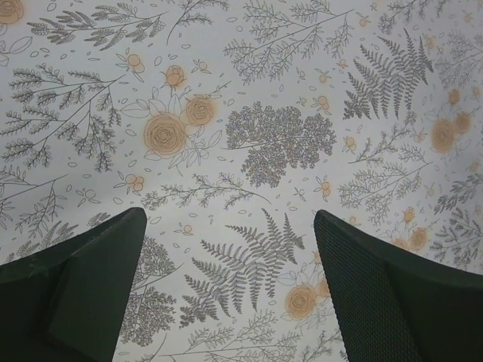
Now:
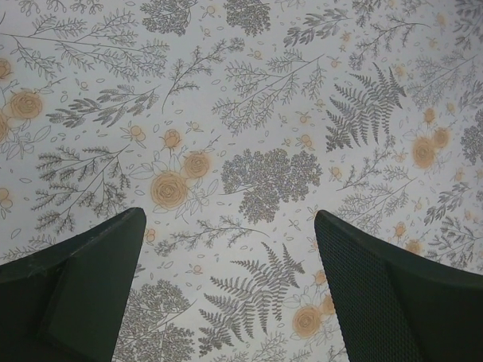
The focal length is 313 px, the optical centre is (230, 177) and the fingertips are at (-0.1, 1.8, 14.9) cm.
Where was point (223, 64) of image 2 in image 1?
[242, 0]
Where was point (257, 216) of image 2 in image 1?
[260, 178]
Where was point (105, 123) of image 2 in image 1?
[98, 45]
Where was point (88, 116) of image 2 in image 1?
[79, 34]
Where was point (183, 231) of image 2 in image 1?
[176, 185]
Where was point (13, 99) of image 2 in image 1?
out of view
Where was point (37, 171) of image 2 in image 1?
[10, 89]
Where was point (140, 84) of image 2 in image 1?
[144, 6]
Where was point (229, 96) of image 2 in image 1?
[245, 38]
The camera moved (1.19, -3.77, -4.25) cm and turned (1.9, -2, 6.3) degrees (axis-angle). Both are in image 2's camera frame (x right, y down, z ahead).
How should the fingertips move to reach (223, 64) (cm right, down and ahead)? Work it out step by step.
In image 1: (242, 0)
Lens distortion: small
With the camera's turn undone = (242, 0) rotated by (-1.9, 2, -6.3) degrees = (234, 12)
Parallax in y = 12 - 64 = -52 px
Pixels from centre = 12 - 177 = -165 px
Depth = (focal length * move down - pixels from centre * move ahead) / parallax = (313 * (-3.77) - (-165) * (-4.25)) / (-52) = (-1180.01 - 701.25) / (-52) = -1881.26 / (-52) = 36.2 cm
Right of the camera = (x - centre x) * depth / focal length = (223 - 230) * 36.2 / 313 = -0.8 cm
Down from the camera = (y - centre y) * depth / focal length = (64 - 177) * 36.2 / 313 = -13.1 cm
From the fingertips = (right, down, depth) - fingertips = (-0.8, -13.1, 36.2) - (-0.1, 1.8, 14.9) = (-0.7, -14.9, 21.3) cm
Between the fingers? no
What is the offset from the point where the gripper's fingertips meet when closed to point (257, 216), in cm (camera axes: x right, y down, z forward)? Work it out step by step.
In image 1: (260, 178)
Lens distortion: small
With the camera's turn undone = (260, 178) rotated by (-1.9, 2, -6.3) degrees = (272, 184)
Parallax in y = 184 - 216 = -32 px
Pixels from centre = 184 - 177 = 7 px
Depth = (focal length * move down - pixels from centre * move ahead) / parallax = (313 * (-3.77) - 7 * (-4.25)) / (-32) = (-1180.01 - (-29.75)) / (-32) = -1150.26 / (-32) = 35.9 cm
Right of the camera = (x - centre x) * depth / focal length = (257 - 230) * 35.9 / 313 = 3.1 cm
Down from the camera = (y - centre y) * depth / focal length = (216 - 177) * 35.9 / 313 = 4.5 cm
From the fingertips = (right, down, depth) - fingertips = (3.1, 4.5, 35.9) - (-0.1, 1.8, 14.9) = (3.2, 2.7, 21.0) cm
Between the fingers? no
